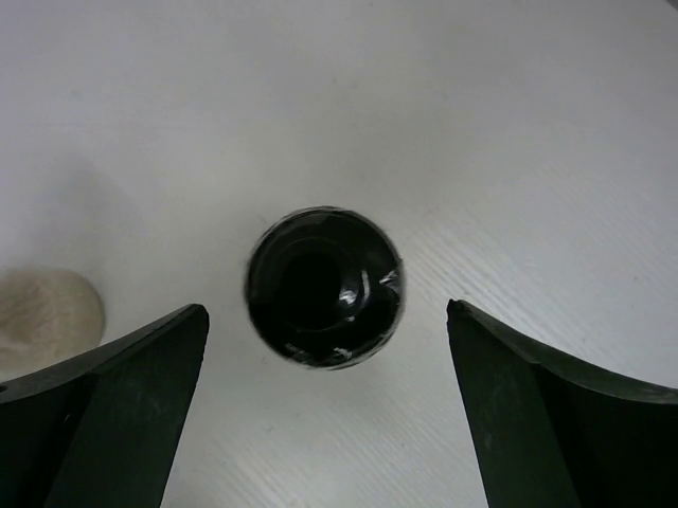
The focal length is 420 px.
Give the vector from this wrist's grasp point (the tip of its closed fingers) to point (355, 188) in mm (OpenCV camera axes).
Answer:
(14, -60, 105)

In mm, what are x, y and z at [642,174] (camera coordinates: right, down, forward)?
(181, -50, 248)

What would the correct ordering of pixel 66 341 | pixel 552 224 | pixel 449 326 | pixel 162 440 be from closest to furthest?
1. pixel 162 440
2. pixel 449 326
3. pixel 66 341
4. pixel 552 224

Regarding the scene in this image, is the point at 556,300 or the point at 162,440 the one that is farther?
the point at 556,300

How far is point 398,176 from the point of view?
25.4 cm

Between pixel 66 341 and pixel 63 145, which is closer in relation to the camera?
pixel 66 341

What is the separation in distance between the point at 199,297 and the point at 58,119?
14.7 cm

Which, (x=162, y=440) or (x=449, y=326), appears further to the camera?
(x=449, y=326)

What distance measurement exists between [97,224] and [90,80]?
0.306 feet

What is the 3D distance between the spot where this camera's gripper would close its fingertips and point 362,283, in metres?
0.024

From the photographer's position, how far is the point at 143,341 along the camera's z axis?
0.347 ft

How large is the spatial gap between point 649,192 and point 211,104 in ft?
0.893

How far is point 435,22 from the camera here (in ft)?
0.850

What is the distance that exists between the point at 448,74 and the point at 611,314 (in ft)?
0.570

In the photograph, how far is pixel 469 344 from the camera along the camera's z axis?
12.4cm

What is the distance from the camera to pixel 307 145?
25.7 cm

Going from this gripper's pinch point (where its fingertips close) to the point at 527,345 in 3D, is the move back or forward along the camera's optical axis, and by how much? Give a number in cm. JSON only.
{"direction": "back", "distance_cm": 5.0}

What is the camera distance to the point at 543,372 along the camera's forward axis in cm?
8.3

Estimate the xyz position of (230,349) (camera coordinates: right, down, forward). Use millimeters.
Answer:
(-66, 56, 250)

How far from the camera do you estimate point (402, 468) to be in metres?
0.242

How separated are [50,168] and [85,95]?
0.169 feet

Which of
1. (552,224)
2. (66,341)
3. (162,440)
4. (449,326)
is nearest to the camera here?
(162,440)

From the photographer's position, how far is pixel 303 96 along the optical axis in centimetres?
25.9

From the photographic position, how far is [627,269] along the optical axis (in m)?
0.245

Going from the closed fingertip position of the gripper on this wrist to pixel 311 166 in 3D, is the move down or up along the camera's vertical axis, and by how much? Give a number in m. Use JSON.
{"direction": "up", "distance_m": 0.074}

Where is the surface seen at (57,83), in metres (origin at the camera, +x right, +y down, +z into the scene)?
(-0.181, -0.112, 0.265)

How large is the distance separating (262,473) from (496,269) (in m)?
0.184
